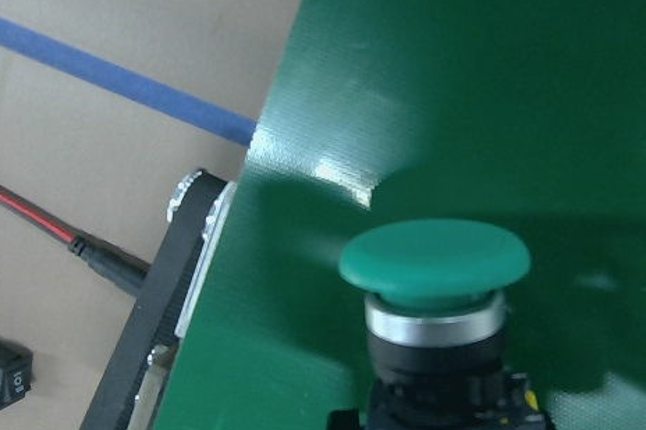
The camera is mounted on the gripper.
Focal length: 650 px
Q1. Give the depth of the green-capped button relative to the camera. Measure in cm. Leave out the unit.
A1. 13.0

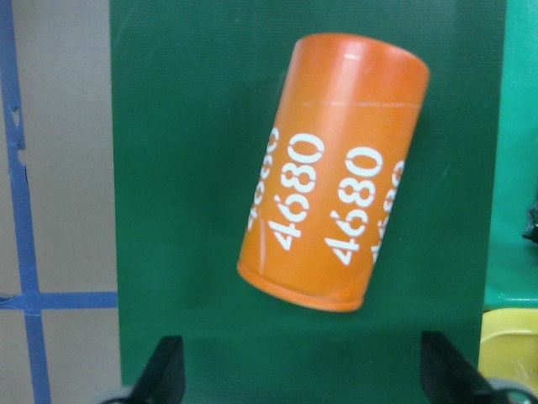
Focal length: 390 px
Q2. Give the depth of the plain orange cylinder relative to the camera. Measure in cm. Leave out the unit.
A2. 11.7

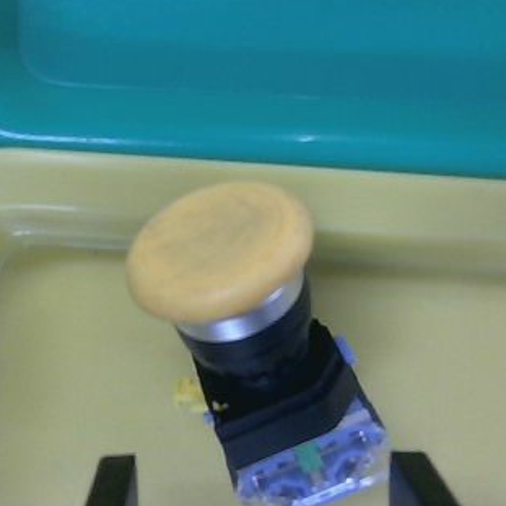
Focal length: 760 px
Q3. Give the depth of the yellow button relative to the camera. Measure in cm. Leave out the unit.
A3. 14.7

